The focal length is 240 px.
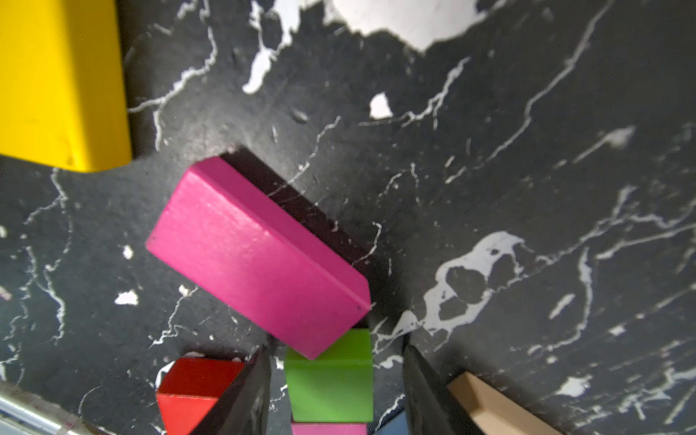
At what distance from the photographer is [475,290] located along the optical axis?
0.085 metres

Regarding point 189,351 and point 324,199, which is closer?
point 324,199

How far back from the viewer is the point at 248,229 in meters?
0.063

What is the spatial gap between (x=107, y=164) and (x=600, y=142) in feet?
0.431

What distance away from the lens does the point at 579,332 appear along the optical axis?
0.296ft

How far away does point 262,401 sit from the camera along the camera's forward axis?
68 millimetres

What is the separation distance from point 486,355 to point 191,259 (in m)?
0.111

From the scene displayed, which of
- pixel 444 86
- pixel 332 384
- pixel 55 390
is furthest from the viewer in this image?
pixel 55 390

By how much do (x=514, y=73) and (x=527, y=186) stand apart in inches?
1.15

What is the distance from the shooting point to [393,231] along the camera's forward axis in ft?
0.256

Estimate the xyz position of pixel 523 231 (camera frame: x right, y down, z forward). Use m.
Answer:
(0.058, 0.003, 0.076)

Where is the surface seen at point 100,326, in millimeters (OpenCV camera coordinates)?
(-96, 40, 98)

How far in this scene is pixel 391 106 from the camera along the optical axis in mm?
65

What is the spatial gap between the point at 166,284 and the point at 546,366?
0.492ft

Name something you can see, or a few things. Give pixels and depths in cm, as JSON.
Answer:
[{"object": "magenta block", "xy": [259, 256], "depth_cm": 6.6}, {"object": "green stub", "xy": [330, 380], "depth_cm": 8.4}]

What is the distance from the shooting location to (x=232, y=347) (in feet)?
0.327

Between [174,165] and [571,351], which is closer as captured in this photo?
[174,165]

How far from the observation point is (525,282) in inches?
3.28
